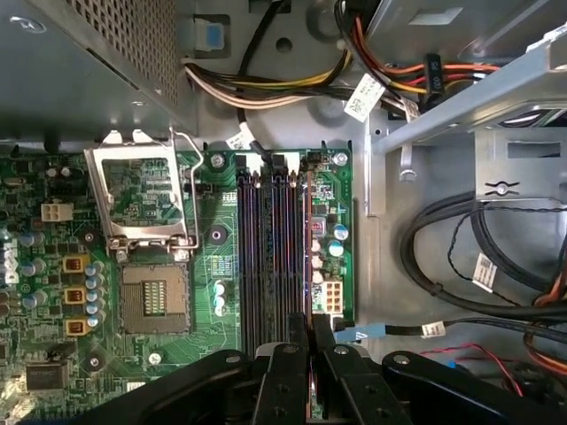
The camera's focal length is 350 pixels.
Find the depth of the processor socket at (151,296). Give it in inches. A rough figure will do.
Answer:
Its depth is about 8 in.
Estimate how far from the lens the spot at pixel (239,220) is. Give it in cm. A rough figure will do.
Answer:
Its depth is about 20 cm.
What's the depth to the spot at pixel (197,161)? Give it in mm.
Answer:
Somewhere near 203 mm.
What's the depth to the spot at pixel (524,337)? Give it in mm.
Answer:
Roughly 210 mm.
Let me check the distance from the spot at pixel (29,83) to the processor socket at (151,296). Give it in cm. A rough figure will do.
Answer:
Straight line: 13 cm.
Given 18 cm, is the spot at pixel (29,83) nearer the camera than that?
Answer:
Yes
